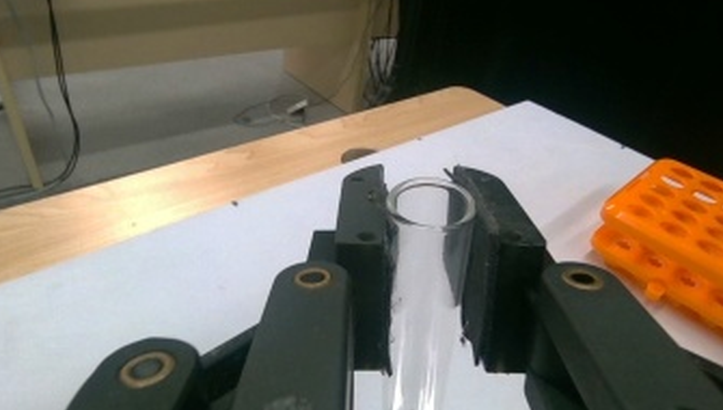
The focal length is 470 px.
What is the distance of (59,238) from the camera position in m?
0.325

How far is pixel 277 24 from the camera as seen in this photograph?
5.115ft

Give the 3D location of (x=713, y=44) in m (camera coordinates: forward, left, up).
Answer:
(0.866, -0.668, 0.305)

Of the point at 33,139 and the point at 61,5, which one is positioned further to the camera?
the point at 33,139

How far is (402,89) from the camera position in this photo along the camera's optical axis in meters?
1.471

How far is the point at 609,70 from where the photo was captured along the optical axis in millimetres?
1053

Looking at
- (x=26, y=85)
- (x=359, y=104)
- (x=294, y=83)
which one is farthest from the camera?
(x=294, y=83)

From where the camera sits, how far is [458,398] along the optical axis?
0.240 m

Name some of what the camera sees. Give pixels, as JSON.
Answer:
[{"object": "empty clear glass tube", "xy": [428, 298]}]

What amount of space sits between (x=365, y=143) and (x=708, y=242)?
299 mm

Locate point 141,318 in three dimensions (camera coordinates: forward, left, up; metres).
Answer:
(0.257, 0.120, -0.062)

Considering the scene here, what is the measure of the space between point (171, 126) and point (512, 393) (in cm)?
168.5

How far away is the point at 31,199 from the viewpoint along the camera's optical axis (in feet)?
4.415

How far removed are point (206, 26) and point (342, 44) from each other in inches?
20.76

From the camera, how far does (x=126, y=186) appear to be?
0.379 m

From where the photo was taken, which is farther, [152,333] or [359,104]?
[359,104]

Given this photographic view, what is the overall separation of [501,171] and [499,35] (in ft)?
3.355

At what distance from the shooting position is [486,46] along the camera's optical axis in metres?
1.360
